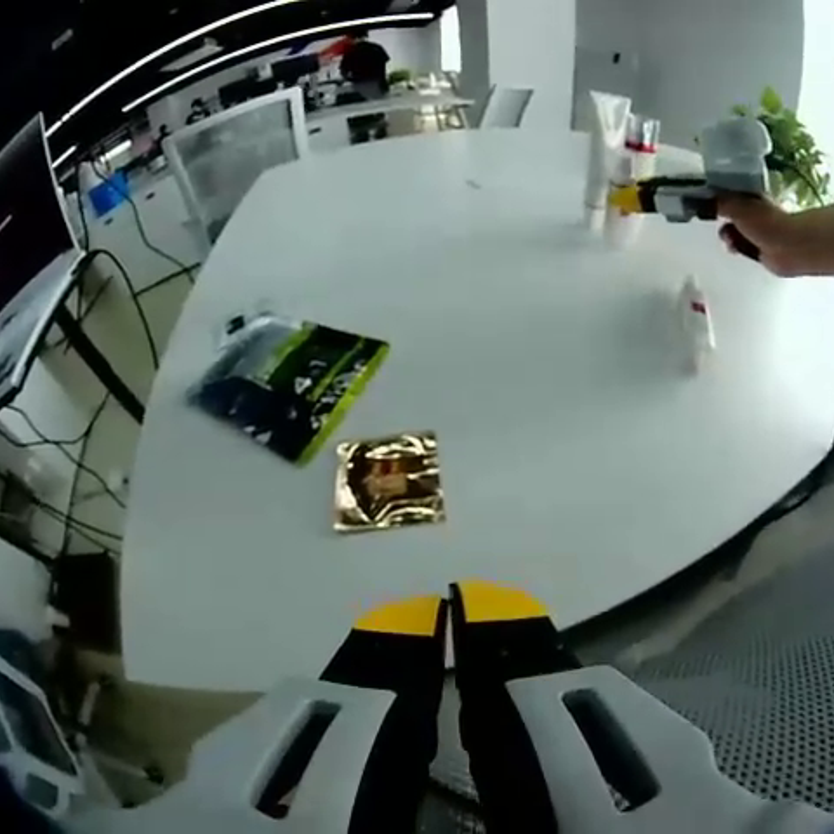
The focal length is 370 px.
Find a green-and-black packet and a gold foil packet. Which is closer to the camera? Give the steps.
Green-and-black packet: pixel (294, 383), depth ≈ 26.5 cm
Gold foil packet: pixel (390, 483), depth ≈ 21.6 cm
Depths: 21.6 < 26.5
Answer: gold foil packet
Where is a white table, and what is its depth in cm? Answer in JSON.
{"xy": [476, 330], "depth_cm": 29.1}
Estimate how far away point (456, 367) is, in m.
0.27
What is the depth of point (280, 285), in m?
0.36
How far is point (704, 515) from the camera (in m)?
0.19
